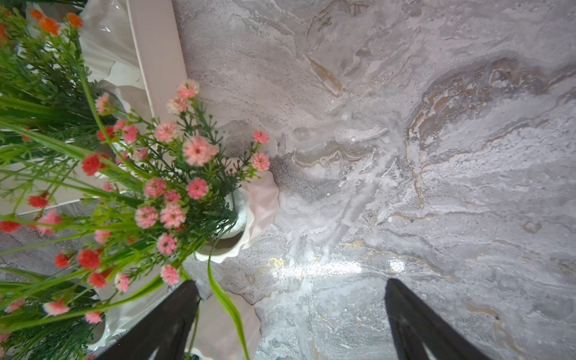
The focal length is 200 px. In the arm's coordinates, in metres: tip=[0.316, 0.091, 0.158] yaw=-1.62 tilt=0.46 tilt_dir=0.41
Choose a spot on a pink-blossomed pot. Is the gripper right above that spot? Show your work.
Pink-blossomed pot: pixel (256, 204)
Where the gripper would land: (316, 215)
Error right in the picture ≈ -0.048 m
Error up in the picture ≈ 0.023 m
Picture right, in the arm's axes = (cos(yaw), sin(yaw)) = (cos(-1.62), sin(-1.62)) = (-0.049, -0.999)
Picture up, in the arm's axes = (-sin(yaw), cos(yaw)) = (0.999, -0.049)
Move = error right * picture right + error up * picture up = -0.048 * (-0.049, -0.999) + 0.023 * (0.999, -0.049) = (0.025, 0.047) m
Target = tip + move = (0.316, 0.091) + (0.025, 0.047) = (0.341, 0.138) m
Distance to move = sqrt(0.025^2 + 0.047^2) = 0.053 m
Lined up (within 0.02 m)? 0.053 >= 0.02, so no
